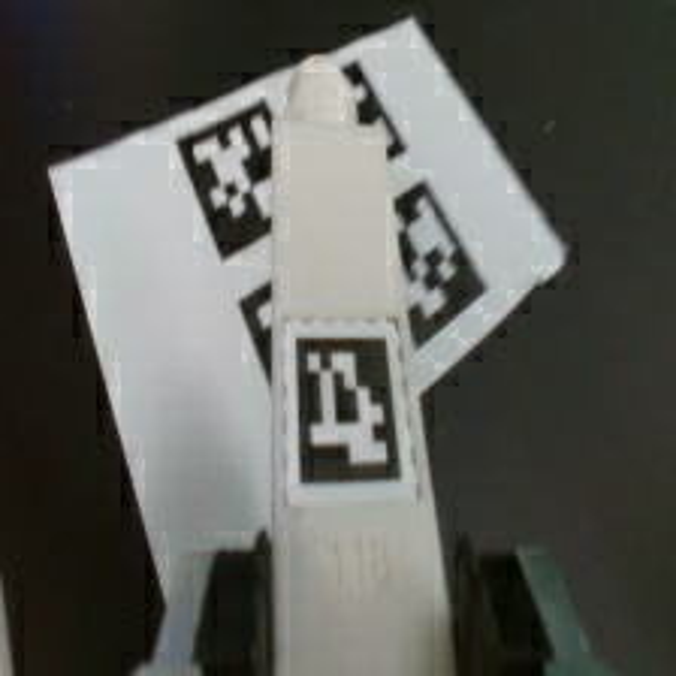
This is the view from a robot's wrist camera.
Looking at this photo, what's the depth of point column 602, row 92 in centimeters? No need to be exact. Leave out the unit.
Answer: 32
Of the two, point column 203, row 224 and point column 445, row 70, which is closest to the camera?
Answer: point column 203, row 224
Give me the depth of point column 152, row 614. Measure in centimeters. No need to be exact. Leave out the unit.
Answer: 15
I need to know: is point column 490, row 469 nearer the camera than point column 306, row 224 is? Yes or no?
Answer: No.
